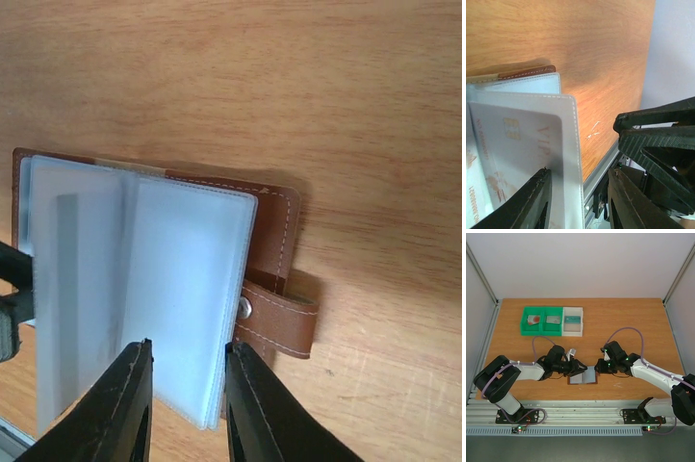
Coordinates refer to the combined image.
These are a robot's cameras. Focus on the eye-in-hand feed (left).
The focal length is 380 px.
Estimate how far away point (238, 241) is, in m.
0.137
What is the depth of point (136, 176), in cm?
16.6
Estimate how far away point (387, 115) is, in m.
0.125
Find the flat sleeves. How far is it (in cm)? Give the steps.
Pixel: (189, 279)
Endpoints: (35, 294), (239, 290)
Size in pixels = √((239 - 35)² + (294 - 290)²) = 204 px
Physical size ≈ 7.3 cm
Depth = focal length · physical size / size in pixels = 380 · 7.3 / 204 = 13.6 cm
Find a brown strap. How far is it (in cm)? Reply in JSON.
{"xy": [278, 322], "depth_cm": 13.8}
